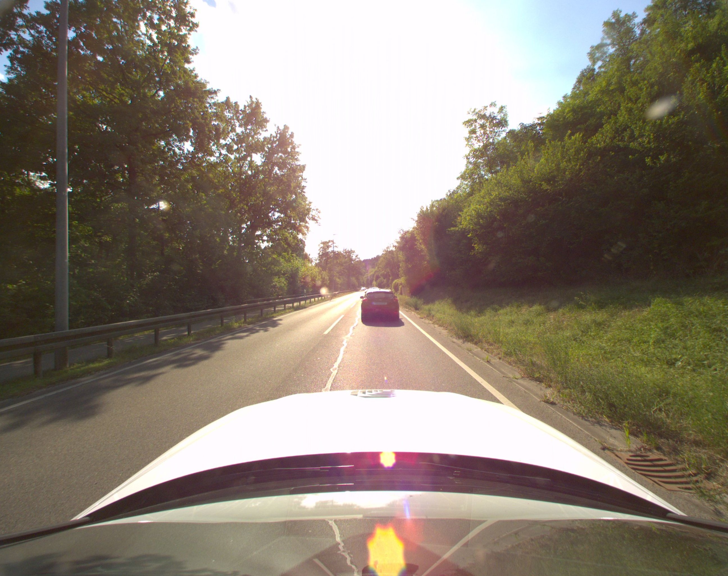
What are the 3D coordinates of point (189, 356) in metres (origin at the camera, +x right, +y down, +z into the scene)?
(-4.15, 1.59, 6.30)

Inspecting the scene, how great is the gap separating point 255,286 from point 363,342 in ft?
57.4

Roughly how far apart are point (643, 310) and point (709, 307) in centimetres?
86

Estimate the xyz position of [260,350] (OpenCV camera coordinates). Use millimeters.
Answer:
(-2715, 1575, 6808)

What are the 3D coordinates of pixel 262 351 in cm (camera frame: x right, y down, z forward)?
(-262, 157, 668)

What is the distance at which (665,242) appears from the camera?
29.3 feet

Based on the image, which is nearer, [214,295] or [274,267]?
[214,295]

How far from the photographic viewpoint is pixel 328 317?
1417 centimetres

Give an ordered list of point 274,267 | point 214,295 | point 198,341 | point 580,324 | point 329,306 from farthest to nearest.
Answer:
point 274,267
point 329,306
point 214,295
point 198,341
point 580,324

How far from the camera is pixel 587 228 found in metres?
9.12

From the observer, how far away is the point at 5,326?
688 centimetres

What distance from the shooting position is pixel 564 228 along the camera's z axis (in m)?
9.68

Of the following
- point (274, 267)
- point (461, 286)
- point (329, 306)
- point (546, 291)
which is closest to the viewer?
point (546, 291)

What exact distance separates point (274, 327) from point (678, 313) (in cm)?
1118

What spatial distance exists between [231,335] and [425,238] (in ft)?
55.0

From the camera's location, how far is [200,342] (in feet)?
26.1

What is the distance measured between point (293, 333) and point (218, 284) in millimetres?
9839

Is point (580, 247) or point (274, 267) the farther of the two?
point (274, 267)

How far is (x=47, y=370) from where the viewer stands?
525 centimetres

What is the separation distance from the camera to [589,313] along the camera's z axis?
6731mm

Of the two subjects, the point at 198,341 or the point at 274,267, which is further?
the point at 274,267

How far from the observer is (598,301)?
7.06 meters

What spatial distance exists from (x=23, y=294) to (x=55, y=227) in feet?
20.2
